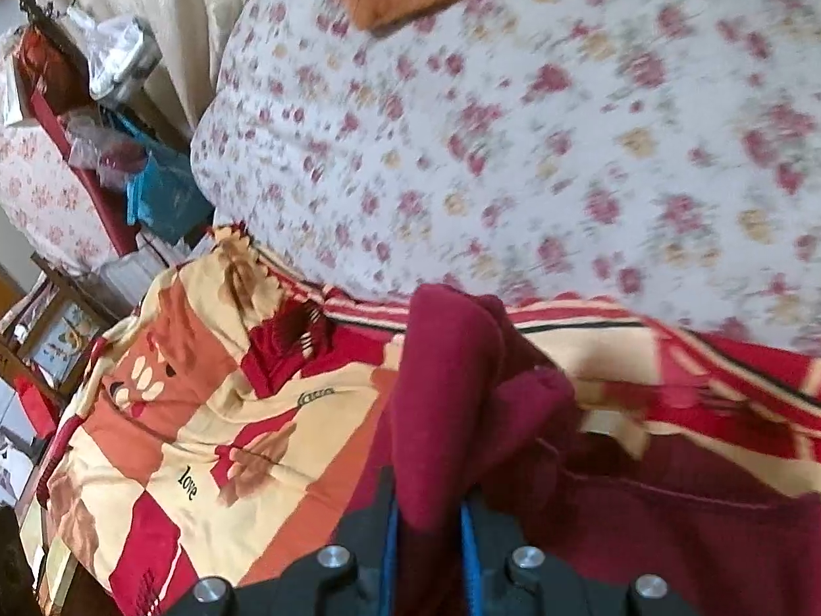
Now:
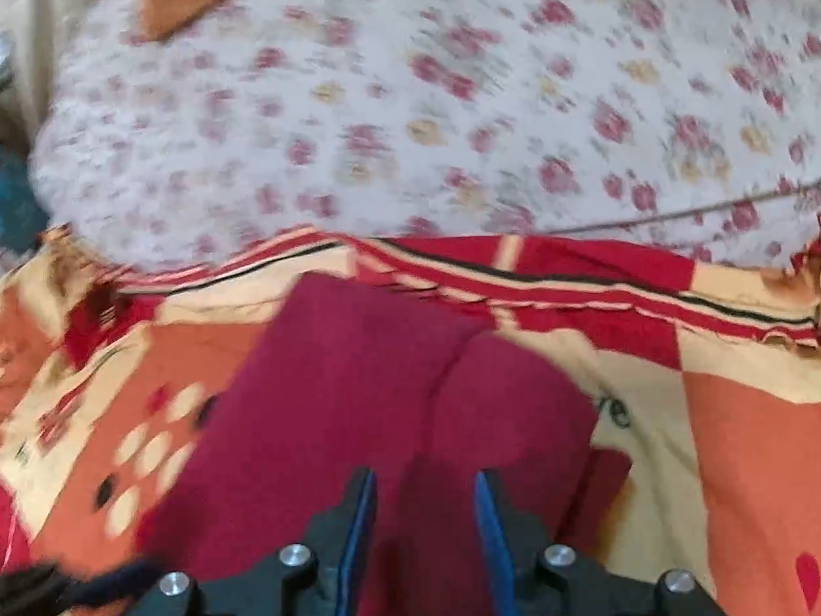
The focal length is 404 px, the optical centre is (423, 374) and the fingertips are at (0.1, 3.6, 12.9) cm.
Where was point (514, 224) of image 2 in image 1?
[816, 343]
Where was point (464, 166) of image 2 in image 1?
[787, 273]
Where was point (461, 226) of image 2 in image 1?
[772, 337]
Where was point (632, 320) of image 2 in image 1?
out of view
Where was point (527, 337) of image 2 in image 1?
[819, 472]
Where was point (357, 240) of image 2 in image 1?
[666, 328]
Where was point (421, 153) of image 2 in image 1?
[748, 247]
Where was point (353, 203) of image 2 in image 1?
[663, 284]
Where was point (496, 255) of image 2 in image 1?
[805, 377]
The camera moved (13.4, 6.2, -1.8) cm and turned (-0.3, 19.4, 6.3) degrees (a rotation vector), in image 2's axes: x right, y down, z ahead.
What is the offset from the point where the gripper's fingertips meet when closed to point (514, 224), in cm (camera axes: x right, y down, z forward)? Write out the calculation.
Match in image 1: (816, 343)
Lens distortion: too large to triangulate
Estimated depth ~ 28.0 cm
Right of the camera ~ 6.8 cm
Down from the camera ~ -11.2 cm
Offset = (right, down, depth) - fingertips = (6.8, -11.2, 28.0) - (0.1, 3.6, 12.9) = (6.7, -14.8, 15.1) cm
Would the fingertips close on that exact spot? no
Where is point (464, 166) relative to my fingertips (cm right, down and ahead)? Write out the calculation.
Match in image 1: (787, 273)
Lens distortion: too large to triangulate
Estimated depth ~ 27.2 cm
Right of the camera ~ 3.1 cm
Down from the camera ~ -15.6 cm
Offset = (right, down, depth) - fingertips = (3.1, -15.6, 27.2) - (0.1, 3.6, 12.9) = (3.0, -19.2, 14.3) cm
Would the fingertips close on that exact spot? no
